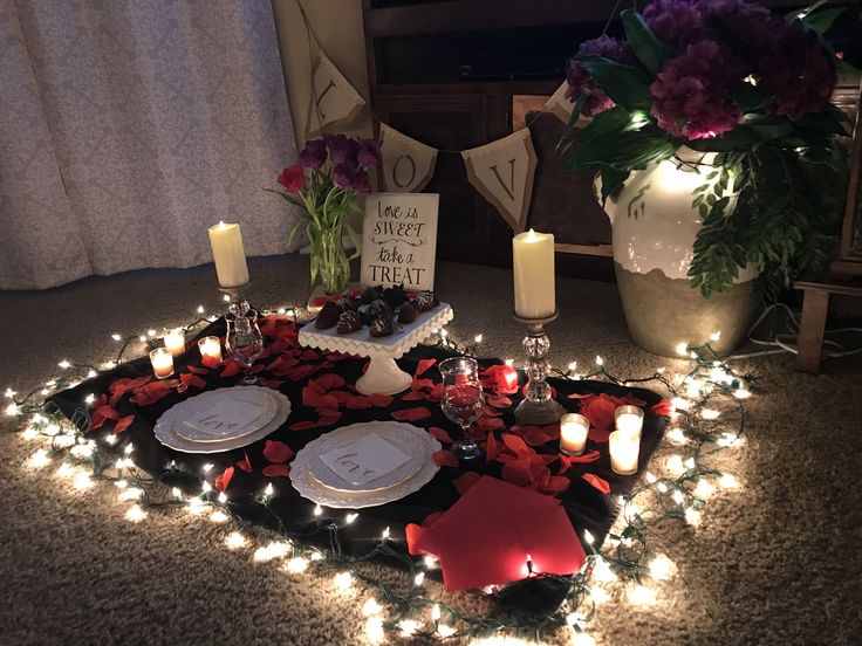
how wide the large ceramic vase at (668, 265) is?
1.2 ft
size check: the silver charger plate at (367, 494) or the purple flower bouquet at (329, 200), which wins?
The purple flower bouquet, by longest dimension.
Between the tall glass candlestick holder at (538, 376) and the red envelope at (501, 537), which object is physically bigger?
The red envelope comes out bigger.
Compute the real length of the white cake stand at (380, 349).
Roughly 1.0 ft.
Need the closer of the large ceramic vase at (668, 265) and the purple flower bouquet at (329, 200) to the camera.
The large ceramic vase is closest.
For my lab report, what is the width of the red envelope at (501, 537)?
About 0.5 ft, judging by the image.
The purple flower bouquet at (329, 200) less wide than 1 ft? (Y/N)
Y
